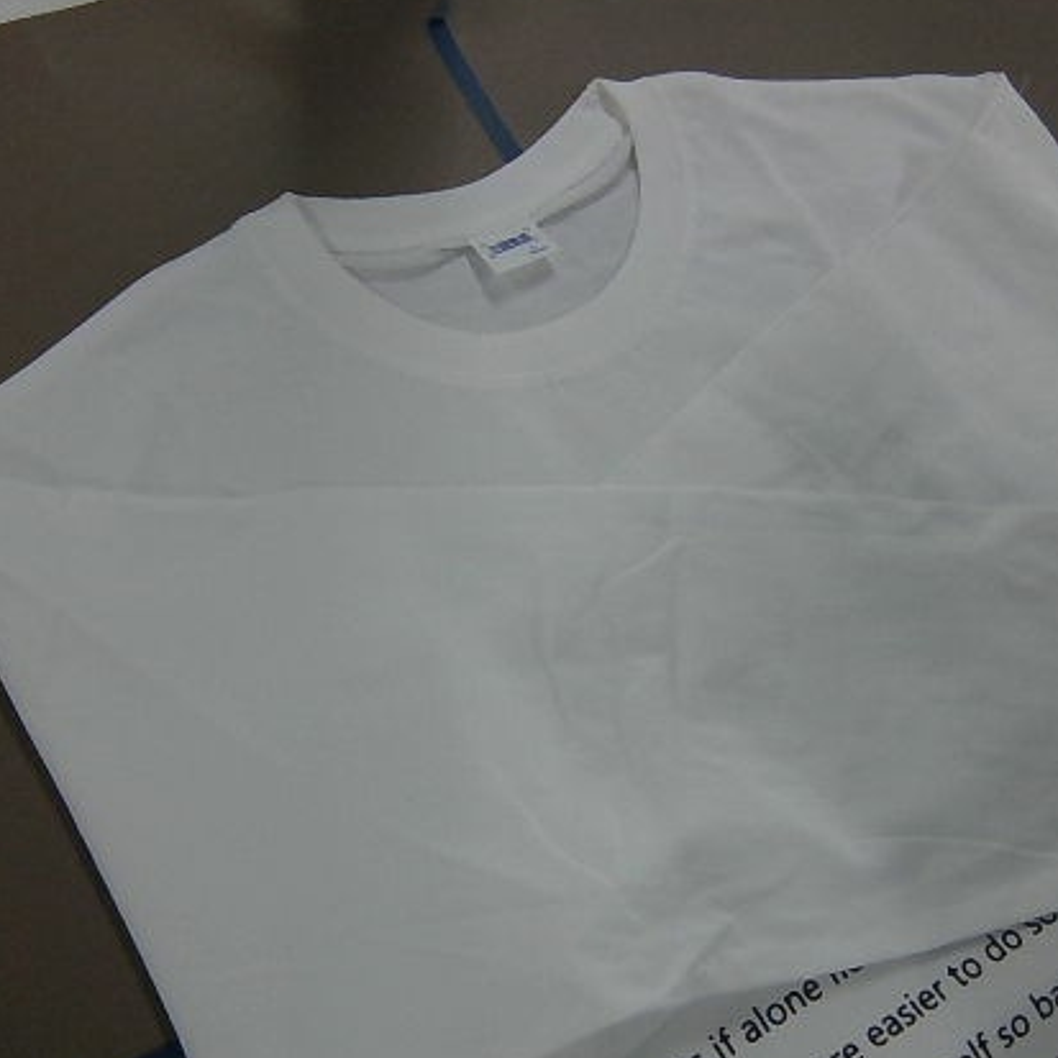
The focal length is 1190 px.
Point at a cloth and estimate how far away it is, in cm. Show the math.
Pixel: (731, 595)
Edges: (499, 173), (806, 969)
Size in the image = sqrt((806 - 499)**2 + (969 - 173)**2) = 853 px
Actual size ~ 33.6 cm
Depth = focal length * actual size / size in the image = 1190 * 33.6 / 853 = 46.9 cm
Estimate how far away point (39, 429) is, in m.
0.417
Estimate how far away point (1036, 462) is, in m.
0.488
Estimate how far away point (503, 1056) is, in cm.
35.5
